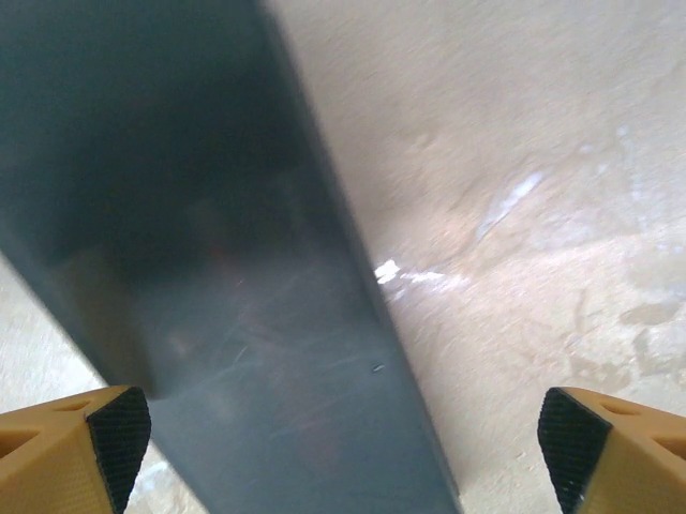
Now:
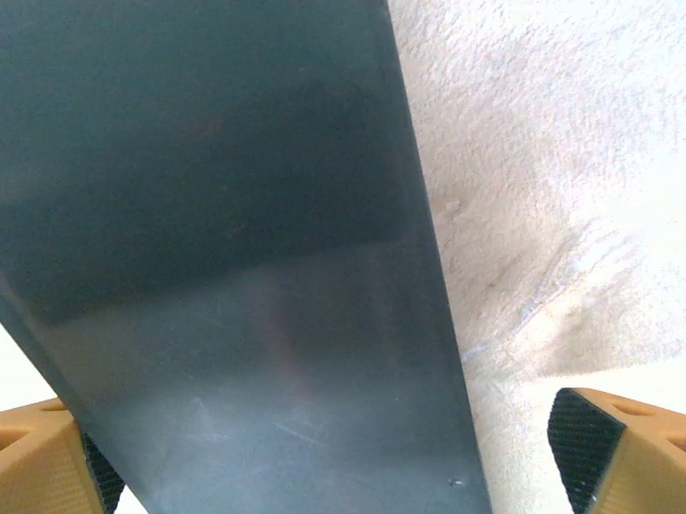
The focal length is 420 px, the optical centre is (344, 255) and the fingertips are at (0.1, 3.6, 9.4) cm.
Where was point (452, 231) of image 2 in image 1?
[423, 160]
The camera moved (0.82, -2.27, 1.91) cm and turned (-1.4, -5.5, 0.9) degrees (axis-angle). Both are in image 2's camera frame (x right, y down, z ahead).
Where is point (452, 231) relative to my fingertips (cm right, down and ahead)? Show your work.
In image 1: (423, 160)
Lens distortion: small
Without the rotation = (423, 160) rotated by (1.4, 5.5, -0.9) degrees = (465, 145)
Disparity in y = 145 − 231 = -86 px
Pixels from centre = 145 − 255 = -110 px
Depth = (focal length × move down − pixels from centre × move ahead) / disparity = (420 × (-2.27) − (-110) × 1.91) / (-86) = (-953.4 − (-210.1)) / (-86) = -743.3 / (-86) = 8.6 cm
Right of the camera = (x − centre x) × depth / focal length = (452 − 344) × 8.6 / 420 = 2.2 cm
Down from the camera = (y − centre y) × depth / focal length = (231 − 255) × 8.6 / 420 = -0.5 cm
Offset = (right, down, depth) − fingertips = (2.2, -0.5, 8.6) − (0.1, 3.6, 9.4) = (2.1, -4.1, -0.8) cm
Between the fingers? no
